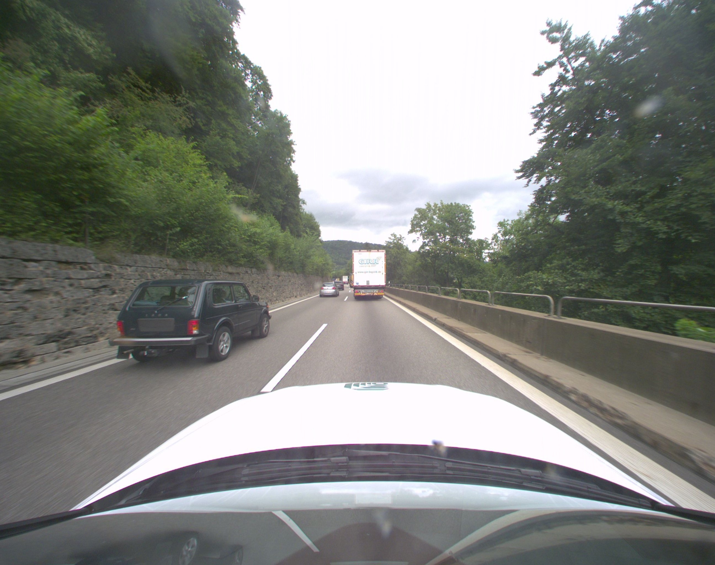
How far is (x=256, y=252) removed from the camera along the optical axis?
15288mm

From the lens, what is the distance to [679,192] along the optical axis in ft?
26.5

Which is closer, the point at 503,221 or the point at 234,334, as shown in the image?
the point at 234,334

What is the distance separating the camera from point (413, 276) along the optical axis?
4135cm

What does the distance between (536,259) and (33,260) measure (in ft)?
64.0

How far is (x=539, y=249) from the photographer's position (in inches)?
533

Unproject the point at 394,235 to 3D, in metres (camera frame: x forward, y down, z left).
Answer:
(53.97, -9.04, -6.35)

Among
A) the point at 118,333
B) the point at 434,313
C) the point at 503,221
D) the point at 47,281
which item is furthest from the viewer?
the point at 503,221

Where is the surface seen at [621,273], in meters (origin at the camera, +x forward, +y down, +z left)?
(11.52, -0.31, -11.13)

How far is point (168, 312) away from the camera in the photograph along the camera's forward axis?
12.9ft

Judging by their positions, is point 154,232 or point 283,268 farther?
point 283,268

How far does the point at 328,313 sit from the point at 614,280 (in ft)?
37.8

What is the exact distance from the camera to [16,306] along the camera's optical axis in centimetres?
478

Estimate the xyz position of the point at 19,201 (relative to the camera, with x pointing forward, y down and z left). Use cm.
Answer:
(534, -156, 684)

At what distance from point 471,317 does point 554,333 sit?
358 cm

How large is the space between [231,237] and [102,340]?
1117 centimetres

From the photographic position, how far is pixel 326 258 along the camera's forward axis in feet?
163

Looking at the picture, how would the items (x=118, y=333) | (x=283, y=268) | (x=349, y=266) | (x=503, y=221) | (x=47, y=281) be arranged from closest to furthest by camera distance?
(x=118, y=333), (x=47, y=281), (x=349, y=266), (x=283, y=268), (x=503, y=221)

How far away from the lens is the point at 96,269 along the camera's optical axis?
6.42m

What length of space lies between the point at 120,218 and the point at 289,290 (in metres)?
15.3

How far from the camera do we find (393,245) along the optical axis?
57.3 m

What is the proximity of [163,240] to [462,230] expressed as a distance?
28.2m

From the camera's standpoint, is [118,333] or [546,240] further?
[546,240]
